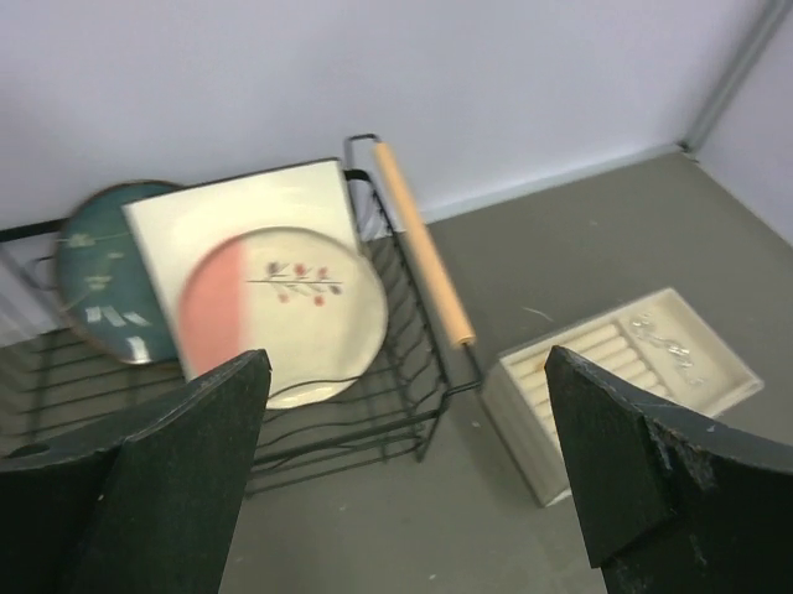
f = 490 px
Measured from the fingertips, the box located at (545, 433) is 33 centimeters away.
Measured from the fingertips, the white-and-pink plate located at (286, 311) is 38 centimeters away.
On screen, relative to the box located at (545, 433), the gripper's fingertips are higher.
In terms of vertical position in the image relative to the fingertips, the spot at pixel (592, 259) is further up.
